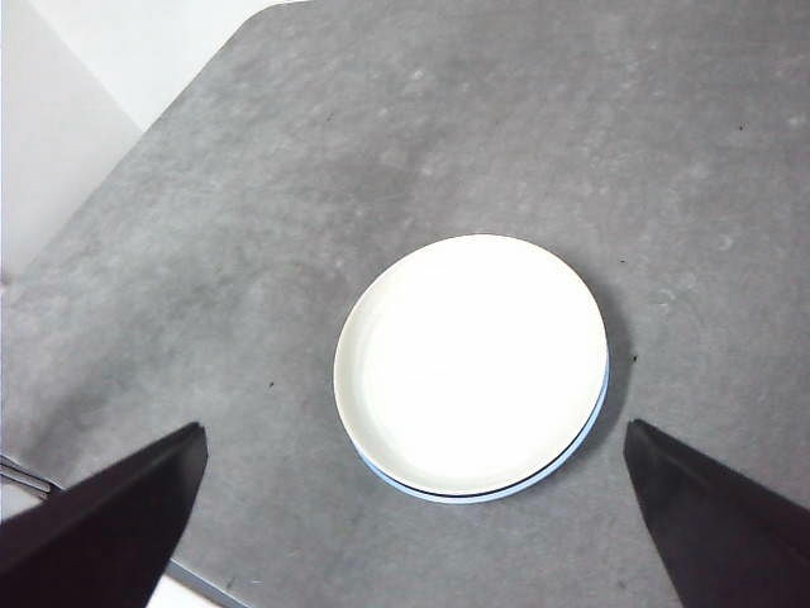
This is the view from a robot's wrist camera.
> The white plate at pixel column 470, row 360 is on the left or the right of the end effector?
Pretty sure it's right.
> How far is the blue plate crescent displaced sideways from the gripper fingers in m?
Close to 0.107 metres right.
> Work out how far the white plate is from the camera's viewpoint. Give it in m.
Looks like 0.438 metres.
